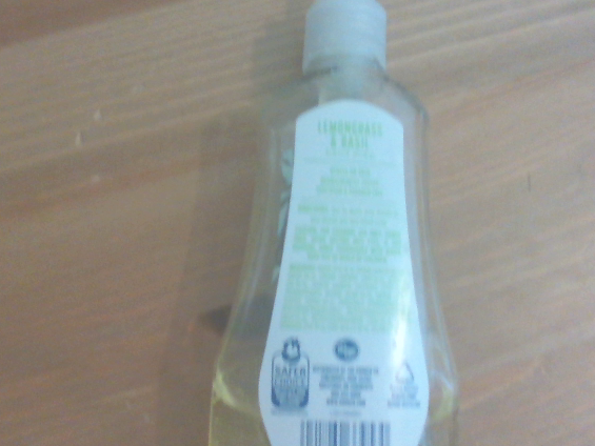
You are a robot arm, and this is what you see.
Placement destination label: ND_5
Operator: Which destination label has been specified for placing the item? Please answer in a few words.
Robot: Destination ND_5
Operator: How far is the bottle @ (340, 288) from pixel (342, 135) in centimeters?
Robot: approx. 4.6 centimeters
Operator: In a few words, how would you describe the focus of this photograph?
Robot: Soft and somewhat blurry
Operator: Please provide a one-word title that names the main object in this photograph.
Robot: Bottle
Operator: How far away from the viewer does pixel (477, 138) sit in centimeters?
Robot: approx. 23.2 centimeters
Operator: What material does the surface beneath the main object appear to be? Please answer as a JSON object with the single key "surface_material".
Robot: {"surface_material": "wood"}
